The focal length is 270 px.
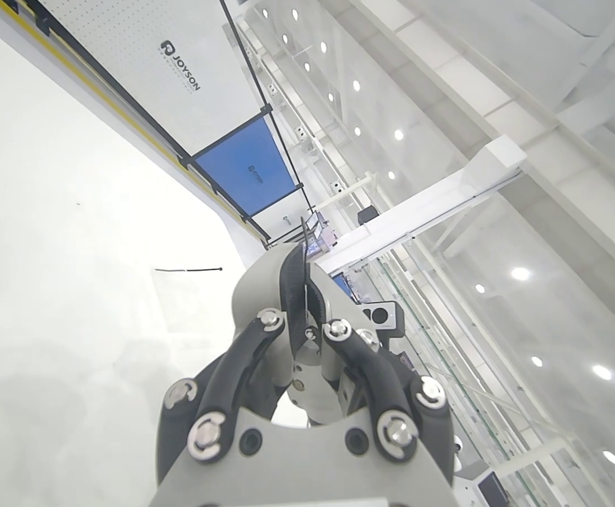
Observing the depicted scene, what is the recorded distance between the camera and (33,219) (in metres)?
0.208

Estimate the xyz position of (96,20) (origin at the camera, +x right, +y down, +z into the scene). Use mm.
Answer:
(-1212, -1344, 1411)

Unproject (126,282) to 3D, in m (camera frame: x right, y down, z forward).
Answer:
(-0.198, 0.031, 0.273)

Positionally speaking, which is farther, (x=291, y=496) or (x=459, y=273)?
(x=459, y=273)

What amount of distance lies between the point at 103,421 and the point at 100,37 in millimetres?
2209

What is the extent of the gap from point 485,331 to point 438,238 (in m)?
1.651

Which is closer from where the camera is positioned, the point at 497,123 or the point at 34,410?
the point at 34,410

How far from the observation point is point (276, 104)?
5.231 m

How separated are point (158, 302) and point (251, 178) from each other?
282.3 centimetres

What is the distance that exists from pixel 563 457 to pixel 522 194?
12.287 feet

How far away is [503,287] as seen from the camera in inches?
138.05

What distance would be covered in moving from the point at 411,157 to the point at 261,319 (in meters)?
4.301

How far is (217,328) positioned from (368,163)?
16.501 feet

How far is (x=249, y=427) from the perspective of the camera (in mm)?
63

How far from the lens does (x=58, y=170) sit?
0.264 m

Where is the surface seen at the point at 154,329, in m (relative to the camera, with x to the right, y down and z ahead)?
(-0.169, 0.084, 0.275)

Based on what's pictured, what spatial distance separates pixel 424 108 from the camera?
126.64 inches

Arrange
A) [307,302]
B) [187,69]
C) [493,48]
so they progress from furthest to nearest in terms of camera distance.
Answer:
[493,48] > [187,69] > [307,302]

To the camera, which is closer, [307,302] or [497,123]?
[307,302]

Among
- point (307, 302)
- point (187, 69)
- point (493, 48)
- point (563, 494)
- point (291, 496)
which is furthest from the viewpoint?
point (563, 494)

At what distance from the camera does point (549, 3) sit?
1.871 metres

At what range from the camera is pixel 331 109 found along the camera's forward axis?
517.2 centimetres

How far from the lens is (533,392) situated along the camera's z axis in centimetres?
370.6
